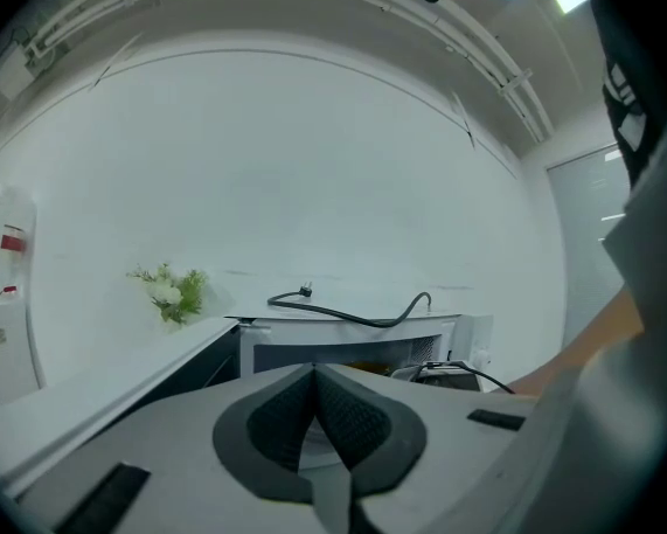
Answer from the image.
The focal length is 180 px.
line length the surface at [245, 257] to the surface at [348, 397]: 0.492 m.
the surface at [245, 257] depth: 0.477 m.
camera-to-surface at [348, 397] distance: 0.070 m.
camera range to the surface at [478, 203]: 0.910 m.
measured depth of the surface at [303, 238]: 0.538 m.
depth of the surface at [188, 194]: 0.433 m.
